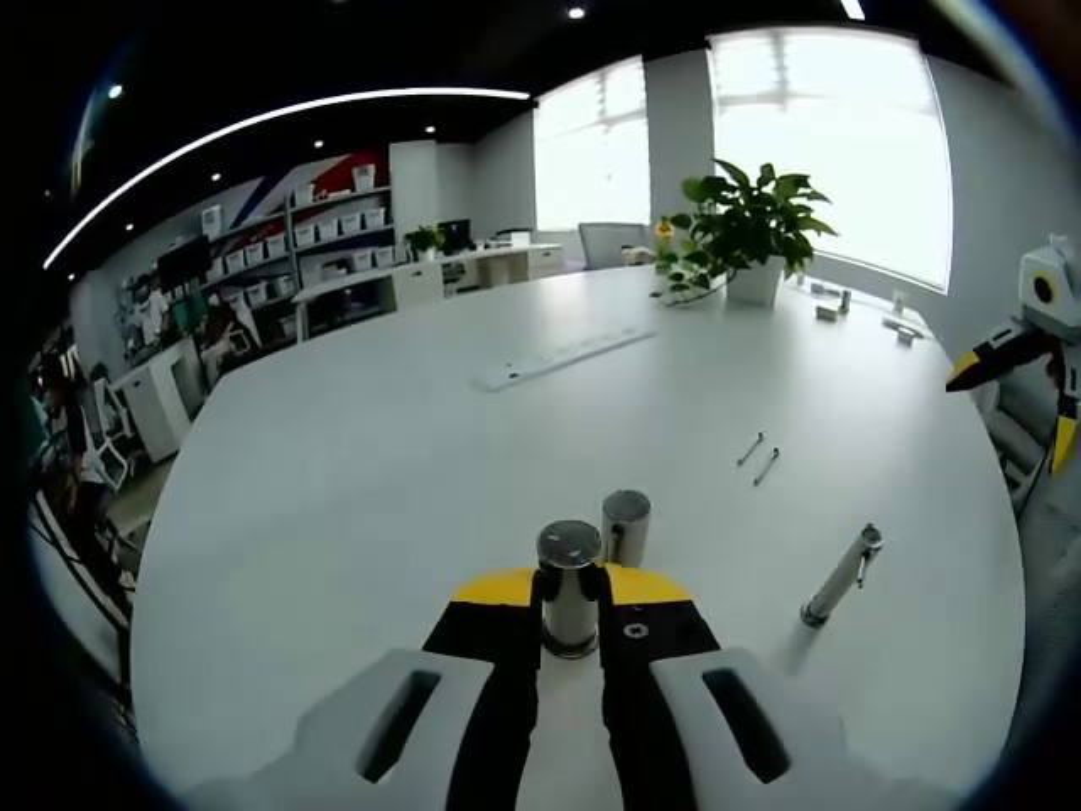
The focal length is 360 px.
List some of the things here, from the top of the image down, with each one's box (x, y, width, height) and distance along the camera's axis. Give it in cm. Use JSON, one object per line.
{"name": "green potted plant", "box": [654, 159, 182, 147], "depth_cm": 65.4}
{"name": "white storage bin", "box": [351, 164, 24, 29], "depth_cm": 354.9}
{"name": "white storage bin", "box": [363, 208, 22, 22], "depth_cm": 386.7}
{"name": "white storage bin", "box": [316, 218, 22, 24], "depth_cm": 353.5}
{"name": "grey office chair", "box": [579, 223, 73, 47], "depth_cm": 155.8}
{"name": "green potted plant", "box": [404, 225, 40, 35], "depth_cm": 275.3}
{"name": "white desk", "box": [292, 243, 270, 98], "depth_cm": 245.8}

